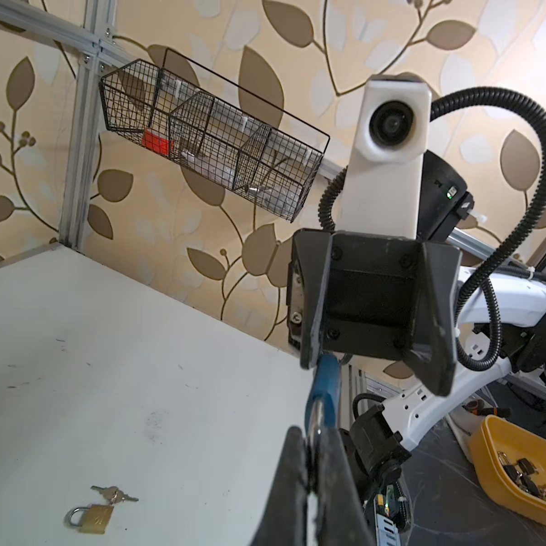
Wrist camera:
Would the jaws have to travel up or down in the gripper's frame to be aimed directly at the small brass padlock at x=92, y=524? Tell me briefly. Move down.
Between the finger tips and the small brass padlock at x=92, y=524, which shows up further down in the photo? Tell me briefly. The small brass padlock at x=92, y=524 is further down in the photo.
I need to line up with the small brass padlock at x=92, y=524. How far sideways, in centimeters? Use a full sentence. Taken left-right from the claw, the small brass padlock at x=92, y=524 is located 25.1 cm left.
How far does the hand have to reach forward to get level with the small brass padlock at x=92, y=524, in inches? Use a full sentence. The small brass padlock at x=92, y=524 lies ahead of the gripper tips, along the gripper axis, by 5.2 in.
